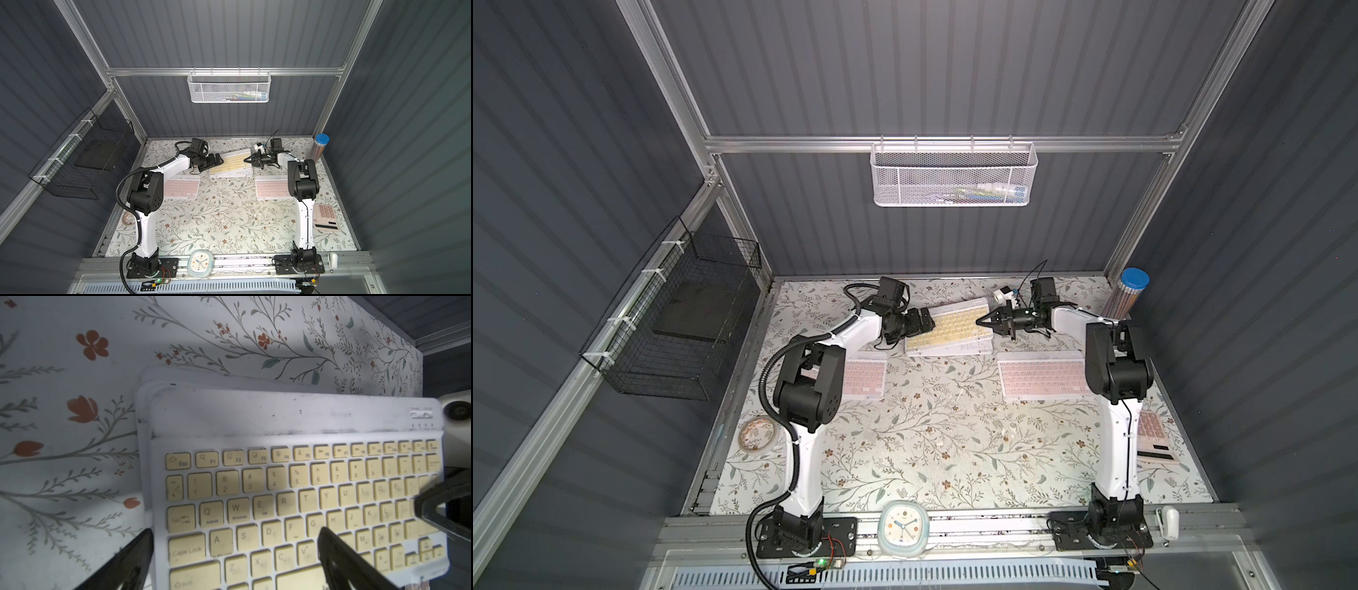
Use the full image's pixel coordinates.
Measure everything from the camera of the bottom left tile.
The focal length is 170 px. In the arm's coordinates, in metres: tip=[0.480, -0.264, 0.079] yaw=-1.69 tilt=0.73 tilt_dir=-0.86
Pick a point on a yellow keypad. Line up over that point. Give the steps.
Yellow keypad: at (293, 494)
Going straight down, the gripper lands at: (226, 528)
Gap right in the picture ≈ 0.044 m
Gap up in the picture ≈ 0.017 m
Picture right, in the arm's axes = (cos(yaw), sin(yaw)) = (cos(-1.69), sin(-1.69)) = (-0.119, -0.993)
Picture up, in the arm's axes = (-sin(yaw), cos(yaw)) = (0.993, -0.119)
Move = gap right × picture right + gap up × picture up = 0.044 × (-0.119, -0.993) + 0.017 × (0.993, -0.119) = (0.012, -0.046) m
Goal = tip + move = (0.480, -0.264) + (0.012, -0.046) = (0.492, -0.310) m
Distance to move = √(0.012² + (-0.046)²) = 0.048 m
Lined up already (within 0.02 m)? 0.048 ≥ 0.02, so no
